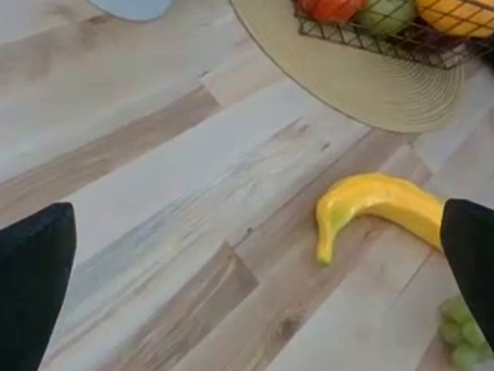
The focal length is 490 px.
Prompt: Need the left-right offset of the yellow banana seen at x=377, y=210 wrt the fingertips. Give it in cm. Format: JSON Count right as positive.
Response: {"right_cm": 13.3}

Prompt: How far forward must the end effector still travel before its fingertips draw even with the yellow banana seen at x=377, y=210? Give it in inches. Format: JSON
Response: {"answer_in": 11.5}

